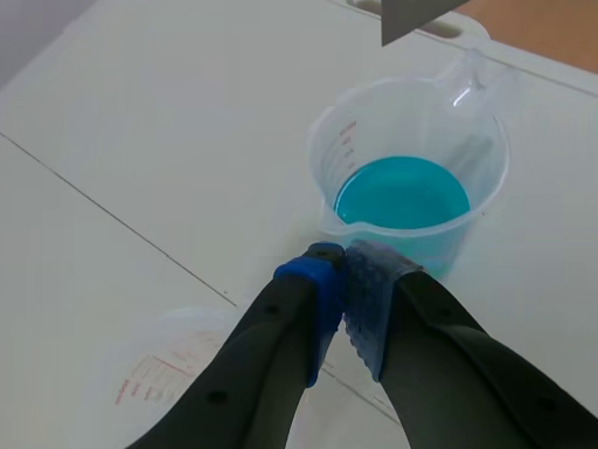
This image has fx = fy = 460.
Say the depth of the spot at x=196, y=306.
It's 11 in away.
Along the viewing direction, how far away is the spot at x=377, y=106?
Approximately 10 in.
What depth does the camera see the spot at x=307, y=402 at?
That's 10 in.
Which sits closer to the camera, the spot at x=47, y=333 or the spot at x=269, y=396, in this frame?
Pretty sure it's the spot at x=269, y=396.
If I'm looking through this camera, how far away is the spot at x=383, y=102?
Looks like 10 in.
How far is the spot at x=209, y=435 located from the spot at x=383, y=102?
Close to 9 in.
